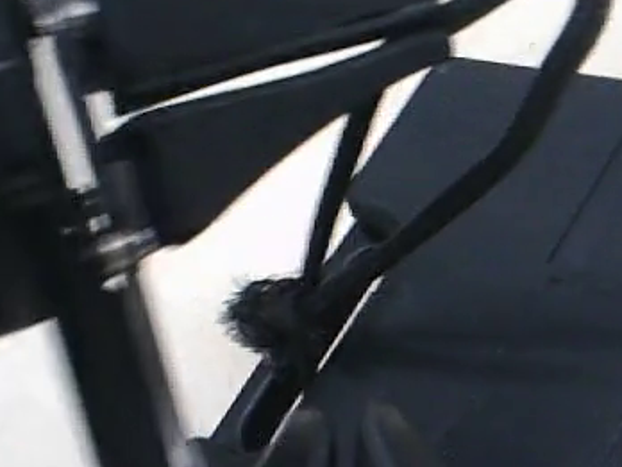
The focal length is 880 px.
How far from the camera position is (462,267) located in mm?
297

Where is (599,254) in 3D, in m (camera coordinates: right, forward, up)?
(0.089, 0.273, -0.007)

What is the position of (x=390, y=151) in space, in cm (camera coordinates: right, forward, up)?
(3.1, 34.6, 3.2)

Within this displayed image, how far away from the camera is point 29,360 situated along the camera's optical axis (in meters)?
0.475

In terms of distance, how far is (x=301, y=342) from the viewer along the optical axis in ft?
0.998

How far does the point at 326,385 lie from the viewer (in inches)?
11.77

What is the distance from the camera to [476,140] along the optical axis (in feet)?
1.070

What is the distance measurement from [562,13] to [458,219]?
16.0 cm

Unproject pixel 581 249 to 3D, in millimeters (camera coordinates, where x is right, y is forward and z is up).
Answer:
(85, 278, -5)

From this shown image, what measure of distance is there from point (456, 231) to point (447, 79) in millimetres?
75

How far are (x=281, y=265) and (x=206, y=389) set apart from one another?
6.6cm

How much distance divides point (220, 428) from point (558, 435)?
0.452ft

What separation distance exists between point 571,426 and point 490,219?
0.081 m

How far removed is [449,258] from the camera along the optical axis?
302 millimetres

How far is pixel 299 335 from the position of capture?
304 millimetres

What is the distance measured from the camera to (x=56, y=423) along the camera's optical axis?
43.6 cm

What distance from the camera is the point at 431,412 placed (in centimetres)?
27.2
